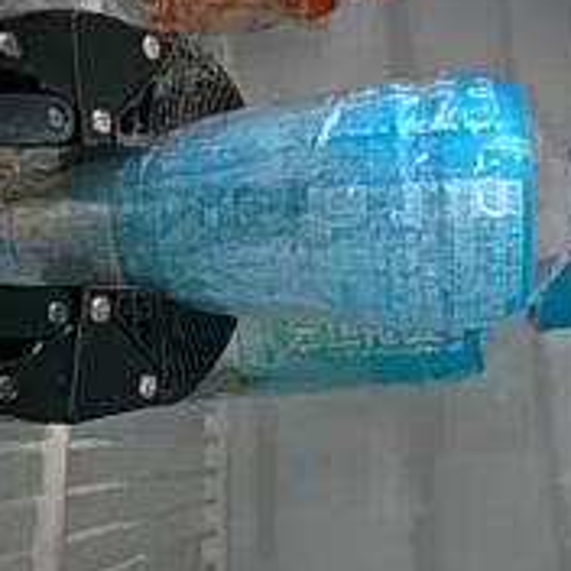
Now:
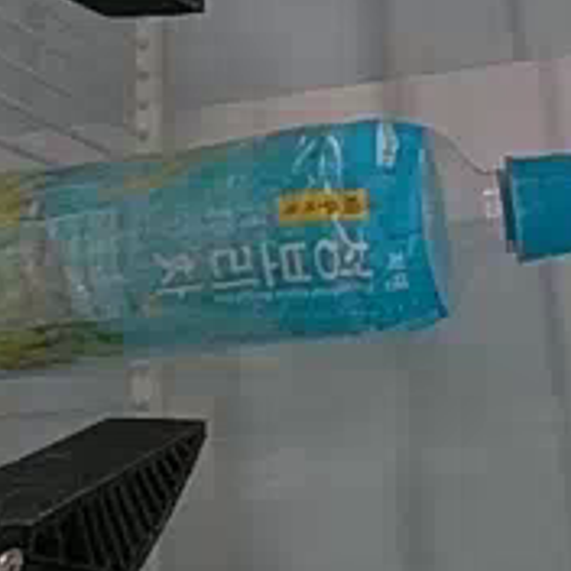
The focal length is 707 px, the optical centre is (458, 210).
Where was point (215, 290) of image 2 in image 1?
[326, 349]
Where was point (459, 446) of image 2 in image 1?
[466, 479]
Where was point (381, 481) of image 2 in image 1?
[402, 508]
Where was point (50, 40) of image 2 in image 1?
hidden
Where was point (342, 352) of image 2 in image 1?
[372, 400]
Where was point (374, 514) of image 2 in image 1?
[396, 535]
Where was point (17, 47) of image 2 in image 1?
hidden
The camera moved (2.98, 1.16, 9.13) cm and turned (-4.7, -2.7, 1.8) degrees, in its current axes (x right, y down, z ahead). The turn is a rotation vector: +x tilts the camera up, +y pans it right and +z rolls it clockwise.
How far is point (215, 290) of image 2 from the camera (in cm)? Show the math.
In image 1: (326, 349)
Lens distortion: small
Corrected for the turn = (326, 349) rotated by (4.7, 2.7, -1.8) degrees = (365, 292)
Shift in x = 365 - 215 = 150 px
Pixels from centre = 365 - 458 = -93 px
Depth = (focal length · move right - pixels from centre · move ahead) / shift = (707 · 2.98 - (-93) · 9.13) / 150 = (2106.86 - (-849.09)) / 150 = 2955.95 / 150 = 19.7 cm
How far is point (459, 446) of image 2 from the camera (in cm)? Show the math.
In image 1: (466, 479)
Lens distortion: small
Corrected for the turn = (466, 479) rotated by (4.7, 2.7, -1.8) degrees = (506, 414)
Shift in x = 506 - 459 = 47 px
Pixels from centre = 506 - 458 = 48 px
Depth = (focal length · move right - pixels from centre · move ahead) / shift = (707 · 2.98 - 48 · 9.13) / 47 = (2106.86 - 438.24) / 47 = 1668.62 / 47 = 35.5 cm
